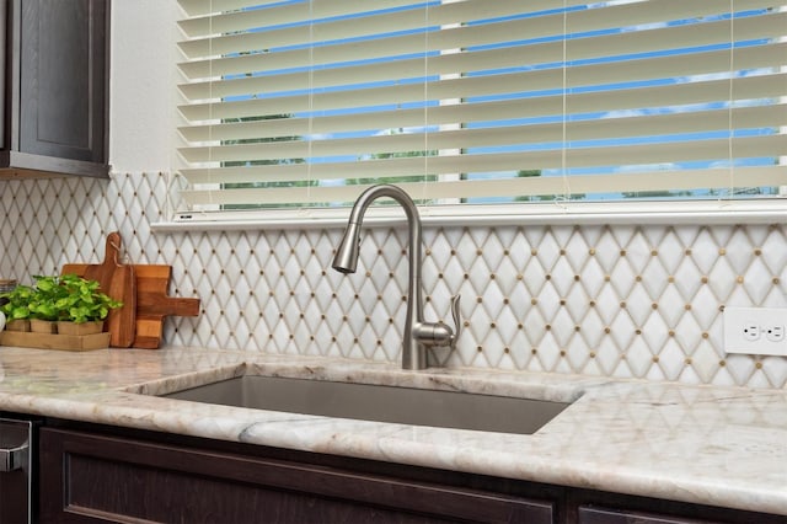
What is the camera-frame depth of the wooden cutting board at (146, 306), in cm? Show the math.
Edges: (79, 264), (157, 349)
Actual size across the view: about 31.3 cm
Apparent size = sqrt((157 - 79)^2 + (349 - 264)^2) = 115 px
Focal length: about 720 px
Distance = focal length * actual size / apparent size = 720 * 31.3 / 115 = 196.0 cm
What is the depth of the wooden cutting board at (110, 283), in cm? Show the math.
Edges: (74, 263), (130, 347)
Actual size across the view: about 28.0 cm
Apparent size = sqrt((130 - 74)^2 + (347 - 263)^2) = 101 px
Distance = focal length * actual size / apparent size = 720 * 28.0 / 101 = 199.6 cm
